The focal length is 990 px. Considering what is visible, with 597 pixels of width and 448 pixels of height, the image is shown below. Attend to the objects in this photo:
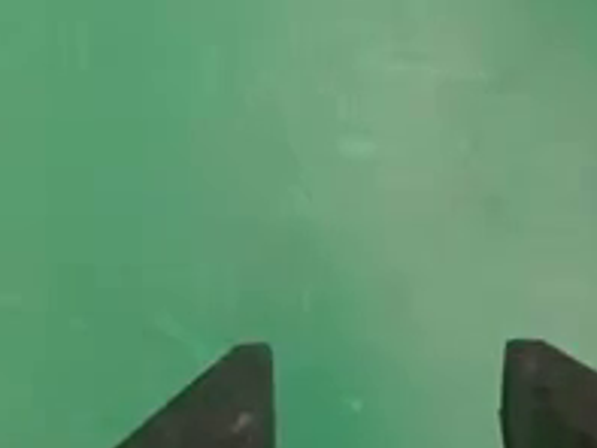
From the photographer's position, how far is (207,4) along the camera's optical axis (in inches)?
9.39

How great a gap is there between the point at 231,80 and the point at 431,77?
0.05m

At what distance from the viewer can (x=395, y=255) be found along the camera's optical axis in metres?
0.23

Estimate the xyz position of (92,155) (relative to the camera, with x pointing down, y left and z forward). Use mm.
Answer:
(-16, 49, 234)

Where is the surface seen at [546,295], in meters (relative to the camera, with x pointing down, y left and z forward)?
(0.017, -0.058, 0.232)

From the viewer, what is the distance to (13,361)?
22.9cm

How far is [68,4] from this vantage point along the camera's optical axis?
0.780ft

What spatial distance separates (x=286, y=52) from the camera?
0.780 feet

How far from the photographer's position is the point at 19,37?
9.31 inches

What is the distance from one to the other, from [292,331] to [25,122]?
80mm

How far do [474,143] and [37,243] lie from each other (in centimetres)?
10.6

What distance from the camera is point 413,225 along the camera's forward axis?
0.23 meters

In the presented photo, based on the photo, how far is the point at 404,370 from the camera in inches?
9.06

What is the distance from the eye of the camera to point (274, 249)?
23.3 centimetres

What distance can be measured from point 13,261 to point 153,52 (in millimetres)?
59

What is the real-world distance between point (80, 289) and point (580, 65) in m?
0.13

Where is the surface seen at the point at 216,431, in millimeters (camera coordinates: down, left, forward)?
(17, 7, 82)
